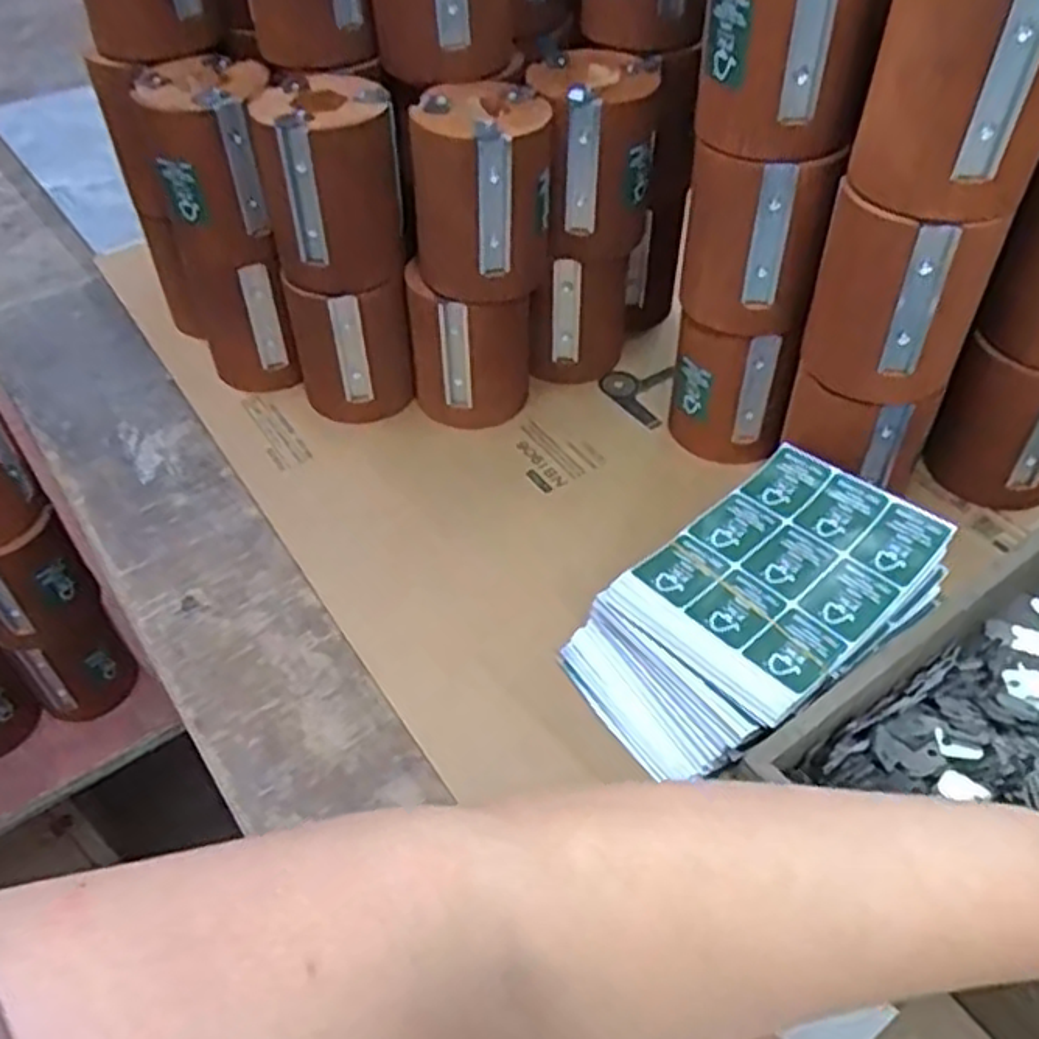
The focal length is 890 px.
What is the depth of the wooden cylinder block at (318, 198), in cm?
53.6
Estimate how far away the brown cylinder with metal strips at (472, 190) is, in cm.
52.6
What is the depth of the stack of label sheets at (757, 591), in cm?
46.1
